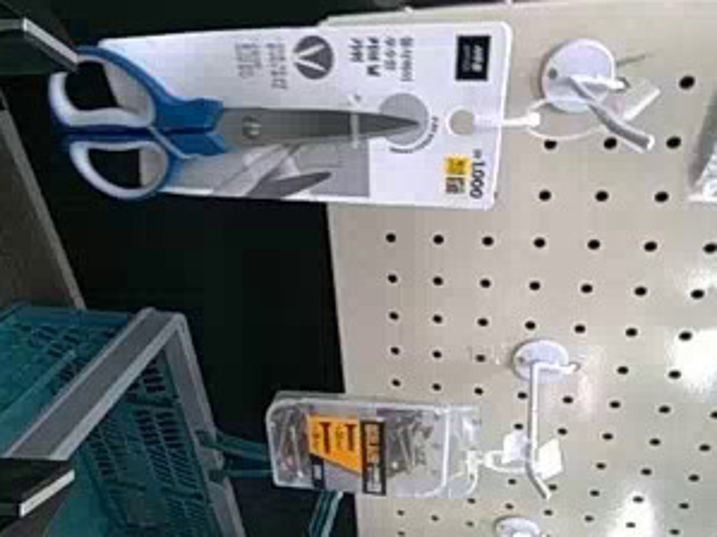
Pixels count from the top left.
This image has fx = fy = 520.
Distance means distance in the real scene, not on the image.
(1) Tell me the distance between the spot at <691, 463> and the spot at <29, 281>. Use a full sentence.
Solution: The spot at <29, 281> lies at a distance from the spot at <691, 463> of about 51.5 centimetres.
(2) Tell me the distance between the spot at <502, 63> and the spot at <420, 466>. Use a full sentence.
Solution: The spot at <420, 466> lies at a distance from the spot at <502, 63> of about 20.8 centimetres.
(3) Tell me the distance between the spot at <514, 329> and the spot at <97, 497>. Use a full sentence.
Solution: The spot at <97, 497> lies at a distance from the spot at <514, 329> of about 45.2 centimetres.
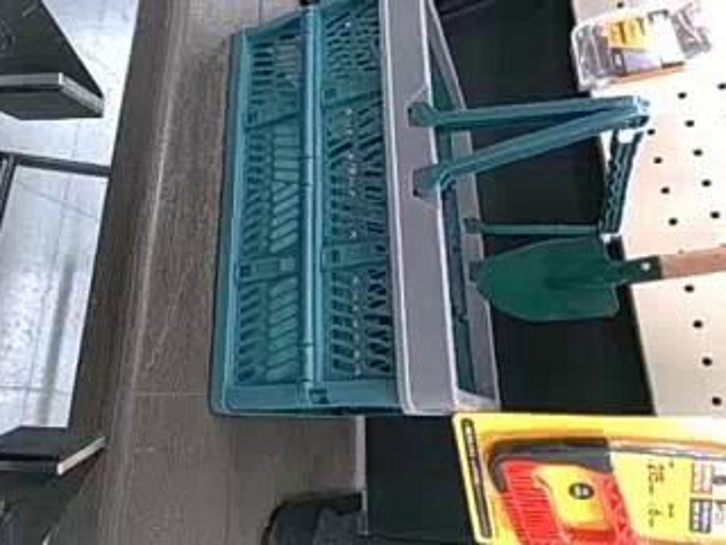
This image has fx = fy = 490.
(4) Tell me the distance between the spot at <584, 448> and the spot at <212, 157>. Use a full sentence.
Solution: The spot at <212, 157> lies at a distance from the spot at <584, 448> of about 30.5 centimetres.
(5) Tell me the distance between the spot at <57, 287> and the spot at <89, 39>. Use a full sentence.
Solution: The spot at <89, 39> lies at a distance from the spot at <57, 287> of about 59.2 centimetres.
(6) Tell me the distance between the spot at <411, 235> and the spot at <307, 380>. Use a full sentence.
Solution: The spot at <307, 380> lies at a distance from the spot at <411, 235> of about 10.2 centimetres.
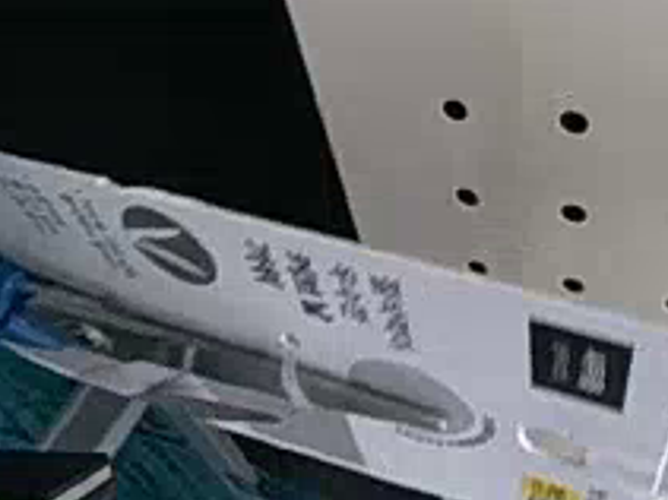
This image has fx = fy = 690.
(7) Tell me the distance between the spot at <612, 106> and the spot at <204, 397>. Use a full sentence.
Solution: The spot at <204, 397> lies at a distance from the spot at <612, 106> of about 10.7 centimetres.
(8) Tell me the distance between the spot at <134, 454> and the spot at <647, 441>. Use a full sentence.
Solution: The spot at <647, 441> lies at a distance from the spot at <134, 454> of about 43.3 centimetres.
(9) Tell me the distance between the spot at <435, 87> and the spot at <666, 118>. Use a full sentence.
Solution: The spot at <666, 118> lies at a distance from the spot at <435, 87> of about 5.4 centimetres.
